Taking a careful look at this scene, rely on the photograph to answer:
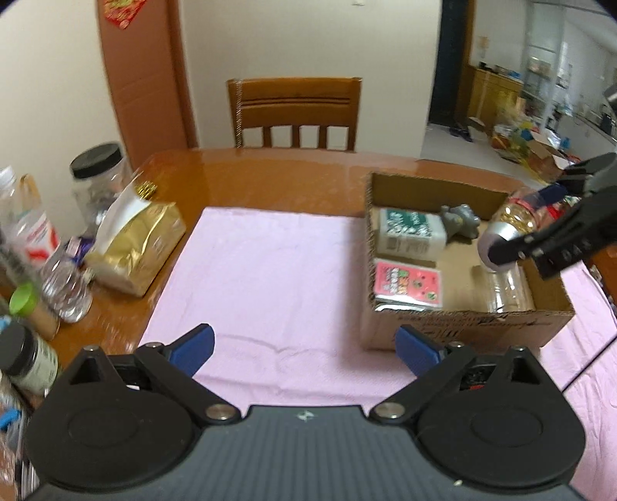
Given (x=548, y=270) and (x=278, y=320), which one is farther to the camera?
(x=278, y=320)

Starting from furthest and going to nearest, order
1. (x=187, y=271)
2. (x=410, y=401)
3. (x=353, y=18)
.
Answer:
1. (x=353, y=18)
2. (x=187, y=271)
3. (x=410, y=401)

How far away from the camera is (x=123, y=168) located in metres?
0.367

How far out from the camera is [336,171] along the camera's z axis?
0.540m

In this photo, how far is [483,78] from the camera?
248.1cm

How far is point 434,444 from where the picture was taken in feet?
0.153

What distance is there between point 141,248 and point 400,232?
0.320 m

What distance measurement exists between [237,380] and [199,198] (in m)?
0.340

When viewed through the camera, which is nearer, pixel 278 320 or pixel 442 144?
pixel 278 320

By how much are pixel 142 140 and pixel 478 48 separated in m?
3.869

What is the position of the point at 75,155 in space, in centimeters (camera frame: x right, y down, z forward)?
(-100.7, -45.5, 89.5)

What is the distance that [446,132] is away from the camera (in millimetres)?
2863

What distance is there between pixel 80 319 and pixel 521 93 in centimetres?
455.2

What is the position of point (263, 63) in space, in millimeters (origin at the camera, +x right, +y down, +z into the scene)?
(-287, -1356, 1648)

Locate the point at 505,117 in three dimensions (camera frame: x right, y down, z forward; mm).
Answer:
(2503, -1767, 2606)

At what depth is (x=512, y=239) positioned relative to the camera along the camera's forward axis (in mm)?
183

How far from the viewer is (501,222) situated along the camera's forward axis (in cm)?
20.0

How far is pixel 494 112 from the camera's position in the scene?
2728mm

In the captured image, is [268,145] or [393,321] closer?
[393,321]

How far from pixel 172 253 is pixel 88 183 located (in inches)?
6.90

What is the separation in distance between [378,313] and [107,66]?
1601 millimetres

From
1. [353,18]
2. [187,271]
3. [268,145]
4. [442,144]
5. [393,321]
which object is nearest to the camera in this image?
[393,321]

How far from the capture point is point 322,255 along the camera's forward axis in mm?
380
